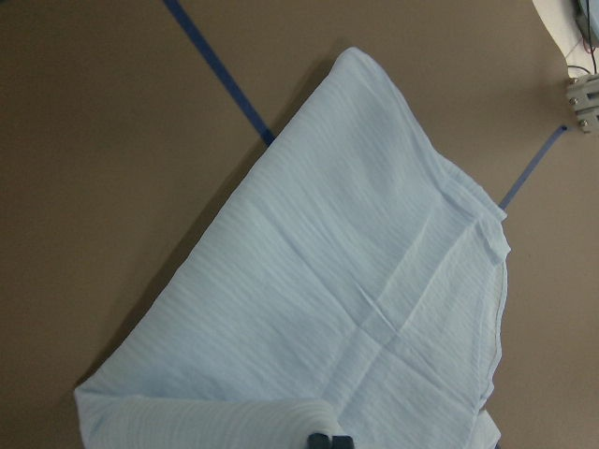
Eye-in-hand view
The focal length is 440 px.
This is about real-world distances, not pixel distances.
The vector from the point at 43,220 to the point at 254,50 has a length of 20.1 cm.
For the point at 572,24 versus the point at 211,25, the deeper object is the point at 572,24.
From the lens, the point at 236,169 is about 33.8 cm away.
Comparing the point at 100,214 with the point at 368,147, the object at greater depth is the point at 368,147.
